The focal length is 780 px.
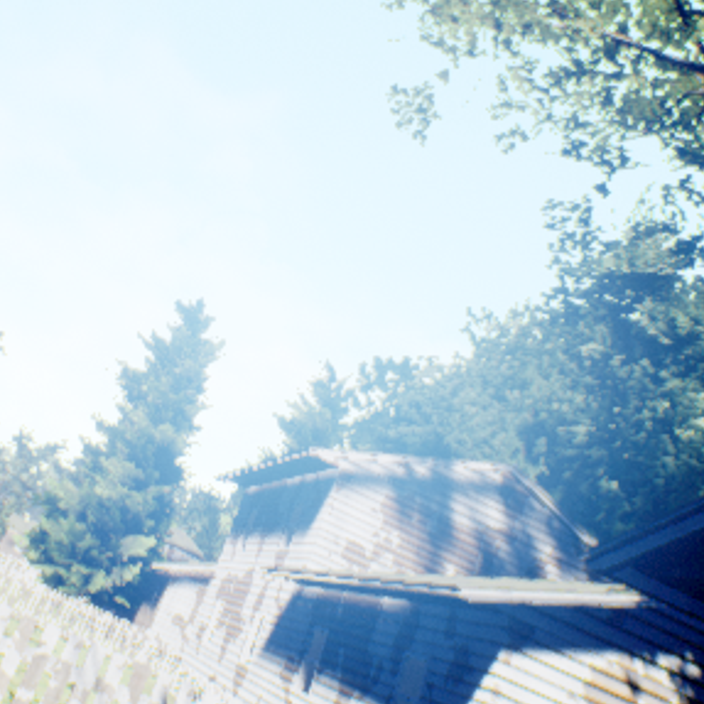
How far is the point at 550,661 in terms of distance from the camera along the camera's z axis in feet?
46.3

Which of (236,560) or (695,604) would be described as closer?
(695,604)

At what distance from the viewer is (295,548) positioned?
24.6 metres

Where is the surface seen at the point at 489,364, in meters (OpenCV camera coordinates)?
(6.87, 0.37, 43.09)

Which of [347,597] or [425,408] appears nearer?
[347,597]

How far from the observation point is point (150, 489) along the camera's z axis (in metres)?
50.1

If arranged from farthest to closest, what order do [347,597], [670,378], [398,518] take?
1. [670,378]
2. [398,518]
3. [347,597]

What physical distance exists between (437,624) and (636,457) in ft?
76.8

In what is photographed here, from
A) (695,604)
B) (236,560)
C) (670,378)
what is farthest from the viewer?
(670,378)

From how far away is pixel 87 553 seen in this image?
155 feet

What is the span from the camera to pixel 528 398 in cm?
4383

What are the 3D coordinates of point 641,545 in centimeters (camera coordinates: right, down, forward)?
(250, 166, 770)

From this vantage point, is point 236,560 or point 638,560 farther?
point 236,560

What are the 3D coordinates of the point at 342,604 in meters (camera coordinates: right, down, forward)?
(-0.41, 5.97, 19.89)

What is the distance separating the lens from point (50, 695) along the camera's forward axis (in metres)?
8.78

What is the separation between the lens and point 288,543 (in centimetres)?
2656

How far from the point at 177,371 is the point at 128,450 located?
21.9ft

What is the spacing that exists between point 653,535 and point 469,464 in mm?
17793

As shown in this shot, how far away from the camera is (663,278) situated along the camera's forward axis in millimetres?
43868

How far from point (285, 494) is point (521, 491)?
304 inches

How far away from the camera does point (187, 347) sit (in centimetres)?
6285

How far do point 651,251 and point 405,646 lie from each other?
3217cm

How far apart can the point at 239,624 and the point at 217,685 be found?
1891 mm
